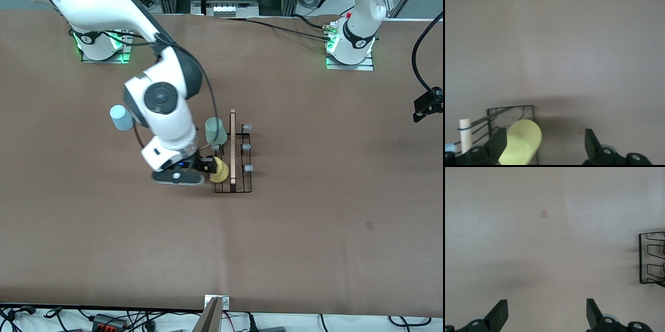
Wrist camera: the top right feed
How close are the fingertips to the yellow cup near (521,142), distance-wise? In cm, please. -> 6.5
